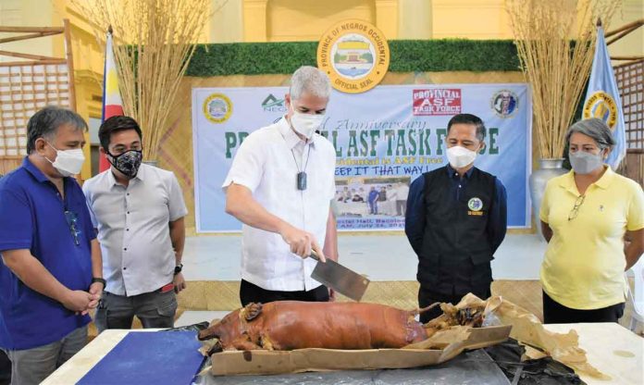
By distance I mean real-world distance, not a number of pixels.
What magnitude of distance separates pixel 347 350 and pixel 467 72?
12.2 ft

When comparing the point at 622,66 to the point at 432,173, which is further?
the point at 622,66

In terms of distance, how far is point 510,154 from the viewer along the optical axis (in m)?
4.42

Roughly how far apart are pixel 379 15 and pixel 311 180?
836 centimetres

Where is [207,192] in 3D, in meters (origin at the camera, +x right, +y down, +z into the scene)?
(-1.09, 0.00, 4.47)

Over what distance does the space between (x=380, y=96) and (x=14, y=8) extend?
5.52 m

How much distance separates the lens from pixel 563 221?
1987 mm

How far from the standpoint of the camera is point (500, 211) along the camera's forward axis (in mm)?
2066

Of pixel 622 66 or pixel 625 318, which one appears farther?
pixel 622 66

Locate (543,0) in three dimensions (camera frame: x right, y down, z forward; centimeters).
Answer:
(192, -167, 407)

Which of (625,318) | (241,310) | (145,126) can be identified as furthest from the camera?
(145,126)

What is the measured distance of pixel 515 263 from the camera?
3.45 meters

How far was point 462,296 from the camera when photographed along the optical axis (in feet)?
6.66

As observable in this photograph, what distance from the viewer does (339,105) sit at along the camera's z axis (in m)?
4.38

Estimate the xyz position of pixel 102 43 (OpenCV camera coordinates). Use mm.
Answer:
(-1943, -1313, 4141)

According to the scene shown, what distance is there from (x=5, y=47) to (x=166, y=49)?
3896 millimetres

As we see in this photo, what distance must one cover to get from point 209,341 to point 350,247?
2.69 m

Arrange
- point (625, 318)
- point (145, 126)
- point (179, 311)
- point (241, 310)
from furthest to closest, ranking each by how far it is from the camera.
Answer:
point (145, 126) > point (179, 311) > point (625, 318) > point (241, 310)

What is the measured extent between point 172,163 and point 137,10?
4.49ft

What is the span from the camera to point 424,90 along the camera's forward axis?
4383 millimetres

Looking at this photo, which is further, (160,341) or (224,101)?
(224,101)

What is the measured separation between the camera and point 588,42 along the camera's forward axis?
413cm

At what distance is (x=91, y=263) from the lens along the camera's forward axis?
1851 millimetres
